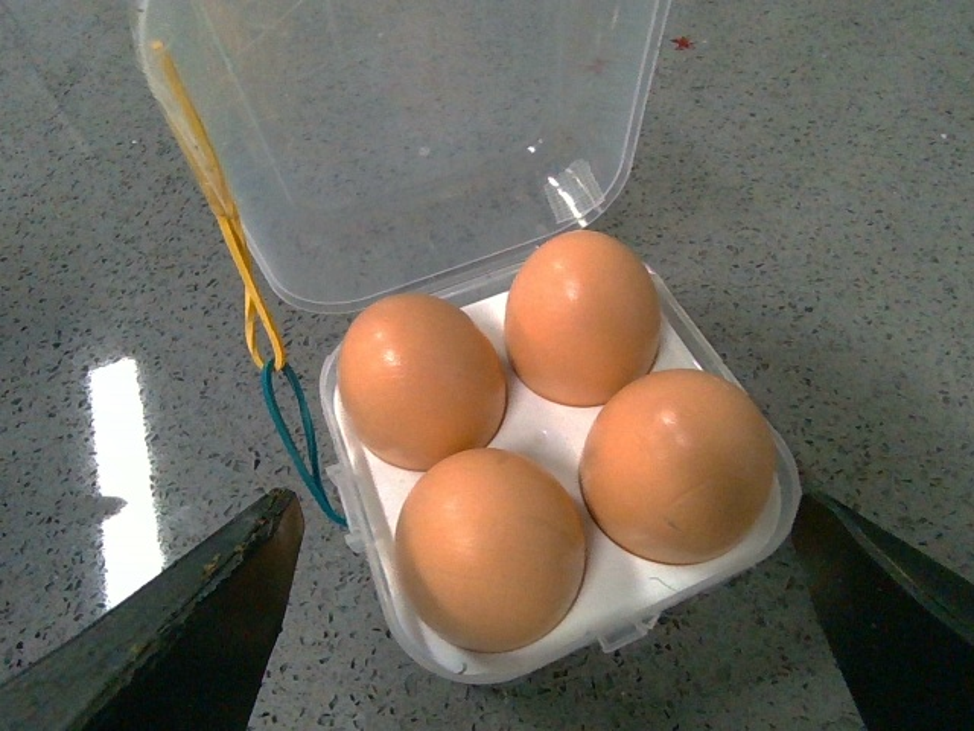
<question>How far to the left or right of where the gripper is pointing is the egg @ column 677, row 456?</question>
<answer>3.0 centimetres to the right</answer>
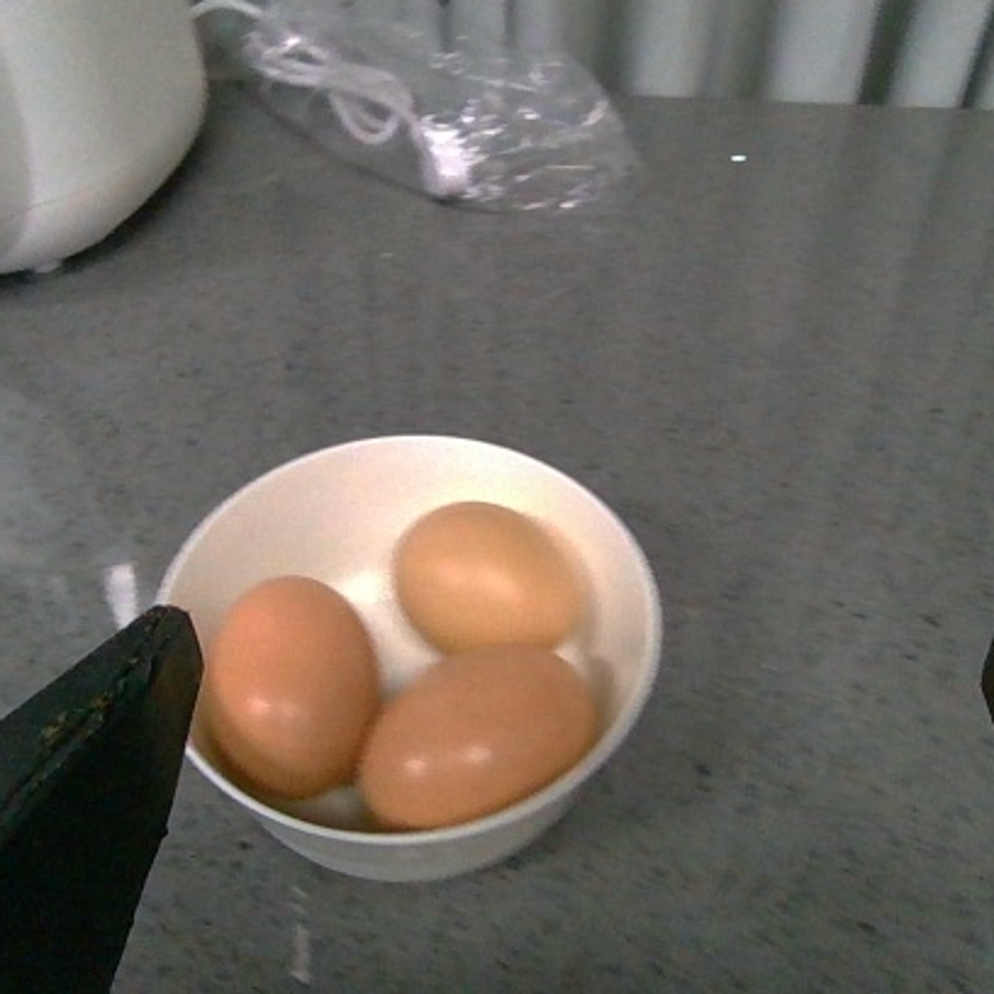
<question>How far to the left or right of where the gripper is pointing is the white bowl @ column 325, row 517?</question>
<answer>5.6 centimetres to the left</answer>
